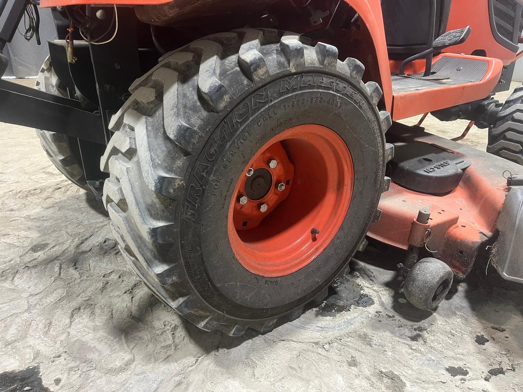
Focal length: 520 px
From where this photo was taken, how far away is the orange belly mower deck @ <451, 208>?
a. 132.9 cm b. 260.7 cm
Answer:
a.
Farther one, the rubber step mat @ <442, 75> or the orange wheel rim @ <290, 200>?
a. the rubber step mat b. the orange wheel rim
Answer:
a.
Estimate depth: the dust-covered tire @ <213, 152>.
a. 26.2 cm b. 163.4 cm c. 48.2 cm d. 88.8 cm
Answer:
d.
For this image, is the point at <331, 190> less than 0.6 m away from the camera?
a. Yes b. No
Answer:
b.
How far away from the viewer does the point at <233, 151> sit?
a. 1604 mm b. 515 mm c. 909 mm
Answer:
c.
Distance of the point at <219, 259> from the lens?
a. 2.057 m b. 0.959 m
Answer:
b.
